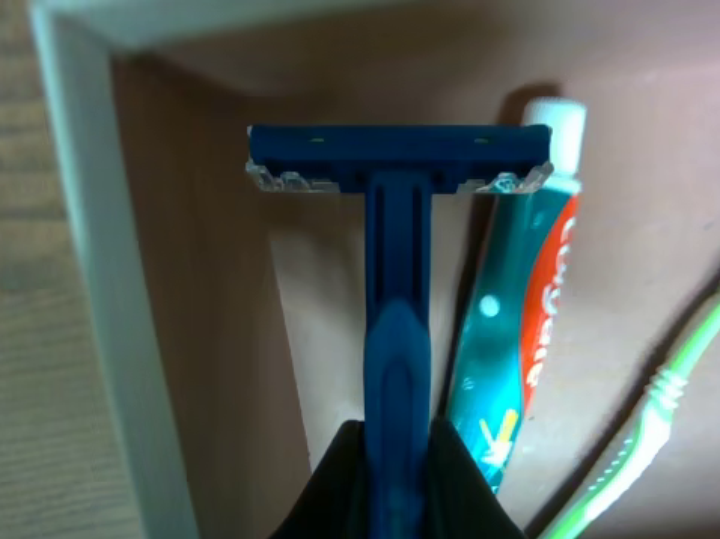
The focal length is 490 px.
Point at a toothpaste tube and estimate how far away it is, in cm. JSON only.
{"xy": [515, 298], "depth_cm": 13.6}
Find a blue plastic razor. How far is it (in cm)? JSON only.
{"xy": [401, 164], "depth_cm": 8.0}
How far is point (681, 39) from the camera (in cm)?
13.9
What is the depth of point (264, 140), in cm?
8.2
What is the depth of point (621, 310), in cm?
15.1
